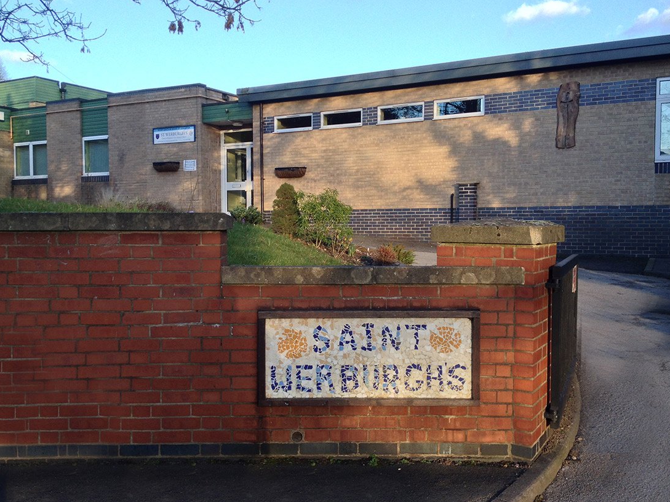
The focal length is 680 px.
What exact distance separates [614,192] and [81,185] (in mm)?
20212

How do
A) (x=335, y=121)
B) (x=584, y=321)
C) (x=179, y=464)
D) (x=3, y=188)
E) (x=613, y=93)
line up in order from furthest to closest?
(x=3, y=188), (x=335, y=121), (x=613, y=93), (x=584, y=321), (x=179, y=464)

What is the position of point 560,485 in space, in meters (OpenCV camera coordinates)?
(1.46, 1.52, 4.42)

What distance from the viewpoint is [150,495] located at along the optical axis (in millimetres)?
4013

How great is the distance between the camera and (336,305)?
4.66 metres

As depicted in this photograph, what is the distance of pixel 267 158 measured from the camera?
23.3 m

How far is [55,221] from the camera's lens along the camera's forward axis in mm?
4492

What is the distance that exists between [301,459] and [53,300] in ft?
6.53

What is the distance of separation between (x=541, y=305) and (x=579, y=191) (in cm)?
1453

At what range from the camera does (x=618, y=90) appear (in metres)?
17.8

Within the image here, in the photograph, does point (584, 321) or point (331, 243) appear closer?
point (584, 321)

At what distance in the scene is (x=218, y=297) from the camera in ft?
15.1

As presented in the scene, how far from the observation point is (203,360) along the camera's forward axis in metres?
4.64

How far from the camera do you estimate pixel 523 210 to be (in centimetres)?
1912

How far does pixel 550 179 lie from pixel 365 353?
15.4 m

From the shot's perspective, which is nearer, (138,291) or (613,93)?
(138,291)

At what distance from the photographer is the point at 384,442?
15.4 ft

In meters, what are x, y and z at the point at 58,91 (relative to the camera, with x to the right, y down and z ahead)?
(-16.95, -9.79, 41.65)

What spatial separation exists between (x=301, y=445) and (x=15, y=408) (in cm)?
195

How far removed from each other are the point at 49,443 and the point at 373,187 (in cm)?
1737

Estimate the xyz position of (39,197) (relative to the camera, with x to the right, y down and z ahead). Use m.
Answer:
(-13.05, -2.37, 30.03)

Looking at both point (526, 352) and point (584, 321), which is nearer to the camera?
point (526, 352)

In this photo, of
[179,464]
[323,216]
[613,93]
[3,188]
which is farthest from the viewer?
[3,188]
